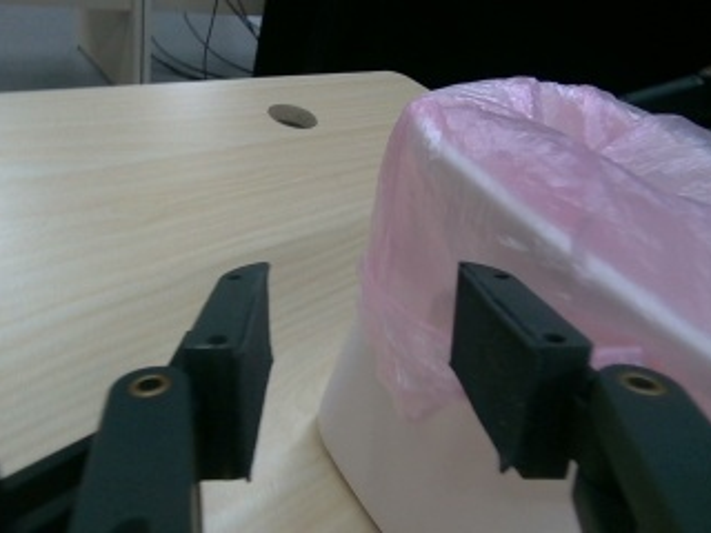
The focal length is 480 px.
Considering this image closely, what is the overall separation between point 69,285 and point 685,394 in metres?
0.263

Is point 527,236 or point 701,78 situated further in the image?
point 701,78

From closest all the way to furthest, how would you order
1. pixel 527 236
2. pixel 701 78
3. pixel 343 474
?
pixel 527 236 < pixel 343 474 < pixel 701 78

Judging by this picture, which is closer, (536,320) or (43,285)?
(536,320)

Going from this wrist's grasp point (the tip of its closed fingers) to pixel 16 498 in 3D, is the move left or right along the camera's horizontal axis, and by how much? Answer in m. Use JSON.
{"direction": "left", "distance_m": 0.043}

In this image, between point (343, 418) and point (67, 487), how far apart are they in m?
0.149

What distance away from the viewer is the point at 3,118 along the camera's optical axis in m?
0.331

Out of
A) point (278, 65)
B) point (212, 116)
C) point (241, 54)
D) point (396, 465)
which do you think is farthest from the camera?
point (241, 54)

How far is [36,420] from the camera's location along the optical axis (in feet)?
0.623

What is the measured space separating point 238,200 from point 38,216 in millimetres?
127

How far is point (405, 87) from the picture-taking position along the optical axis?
633mm

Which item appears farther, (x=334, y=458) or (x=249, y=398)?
(x=334, y=458)

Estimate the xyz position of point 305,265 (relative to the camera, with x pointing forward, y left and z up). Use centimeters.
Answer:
(31.3, 3.3, 0.1)

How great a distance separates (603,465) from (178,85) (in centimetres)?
47.5

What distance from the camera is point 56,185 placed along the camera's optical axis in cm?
29.6

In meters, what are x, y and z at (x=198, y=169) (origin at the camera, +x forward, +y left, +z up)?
(0.357, 0.118, 0.073)

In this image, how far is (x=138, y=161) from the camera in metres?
0.341

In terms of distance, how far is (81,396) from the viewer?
203 mm

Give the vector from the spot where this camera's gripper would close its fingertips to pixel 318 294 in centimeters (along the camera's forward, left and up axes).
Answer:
(18.4, 2.5, -1.0)

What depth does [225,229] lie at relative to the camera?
0.315 meters

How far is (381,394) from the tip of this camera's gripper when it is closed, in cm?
8.0

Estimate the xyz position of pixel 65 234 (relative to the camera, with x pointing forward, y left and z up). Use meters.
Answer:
(0.269, 0.169, 0.019)

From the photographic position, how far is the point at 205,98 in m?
0.445

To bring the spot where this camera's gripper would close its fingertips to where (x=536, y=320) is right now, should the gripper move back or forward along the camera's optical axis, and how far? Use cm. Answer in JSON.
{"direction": "back", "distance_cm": 3.5}

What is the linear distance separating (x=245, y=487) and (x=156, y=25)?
2287 millimetres

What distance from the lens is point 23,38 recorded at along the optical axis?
1791 mm

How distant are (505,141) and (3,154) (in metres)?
0.325
